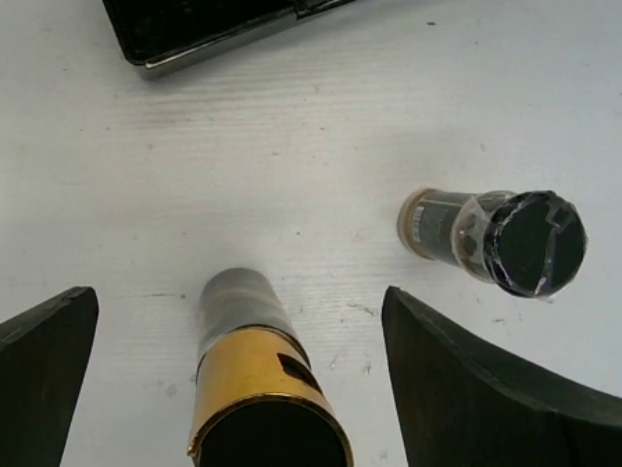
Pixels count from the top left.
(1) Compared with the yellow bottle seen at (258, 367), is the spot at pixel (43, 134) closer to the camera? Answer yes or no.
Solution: No
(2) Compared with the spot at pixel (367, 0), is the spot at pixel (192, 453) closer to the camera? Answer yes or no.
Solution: Yes
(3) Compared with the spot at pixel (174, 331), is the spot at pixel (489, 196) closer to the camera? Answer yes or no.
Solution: Yes
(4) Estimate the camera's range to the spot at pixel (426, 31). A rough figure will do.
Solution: Around 30 cm
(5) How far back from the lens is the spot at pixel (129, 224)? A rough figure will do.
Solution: Around 29 cm
